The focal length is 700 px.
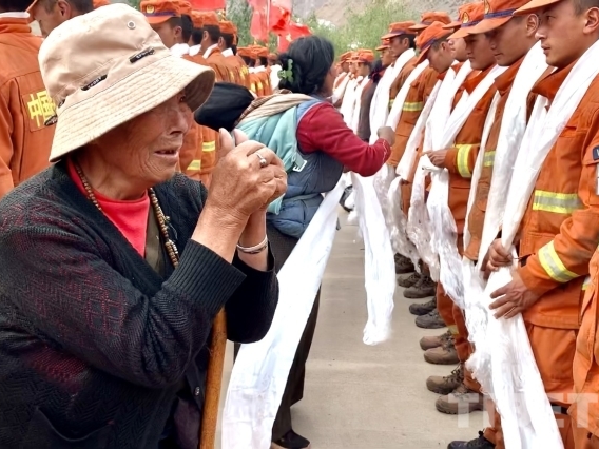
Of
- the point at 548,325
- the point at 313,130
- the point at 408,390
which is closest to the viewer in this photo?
the point at 548,325

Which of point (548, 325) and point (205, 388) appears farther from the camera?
point (548, 325)

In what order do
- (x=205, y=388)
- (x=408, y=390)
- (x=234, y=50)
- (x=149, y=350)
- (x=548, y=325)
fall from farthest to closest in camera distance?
(x=234, y=50) → (x=408, y=390) → (x=548, y=325) → (x=205, y=388) → (x=149, y=350)

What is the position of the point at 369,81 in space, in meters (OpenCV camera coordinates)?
(0.98, -1.99, 9.70)

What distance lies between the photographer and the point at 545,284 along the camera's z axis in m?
2.68

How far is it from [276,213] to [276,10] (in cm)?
1065

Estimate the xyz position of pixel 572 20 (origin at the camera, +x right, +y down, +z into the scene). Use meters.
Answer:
(1.08, -0.81, 2.75)

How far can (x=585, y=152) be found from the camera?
8.46 ft

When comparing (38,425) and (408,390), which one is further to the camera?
(408,390)

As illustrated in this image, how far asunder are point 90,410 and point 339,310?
4802 millimetres

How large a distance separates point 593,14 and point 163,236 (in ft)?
6.69

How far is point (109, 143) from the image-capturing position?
1.50 m

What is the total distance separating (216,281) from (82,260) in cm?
26

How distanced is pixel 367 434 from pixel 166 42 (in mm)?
3822

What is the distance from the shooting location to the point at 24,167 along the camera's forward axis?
112 inches

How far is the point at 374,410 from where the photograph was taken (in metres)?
4.24

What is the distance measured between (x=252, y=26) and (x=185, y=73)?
11.3m

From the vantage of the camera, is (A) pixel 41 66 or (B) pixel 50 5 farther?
(B) pixel 50 5

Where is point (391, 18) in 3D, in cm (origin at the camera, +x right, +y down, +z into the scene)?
(377, -842, 2846)

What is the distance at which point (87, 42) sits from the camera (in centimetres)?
141

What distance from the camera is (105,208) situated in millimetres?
1522

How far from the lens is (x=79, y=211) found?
1.43 m

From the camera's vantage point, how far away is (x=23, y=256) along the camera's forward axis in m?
1.35
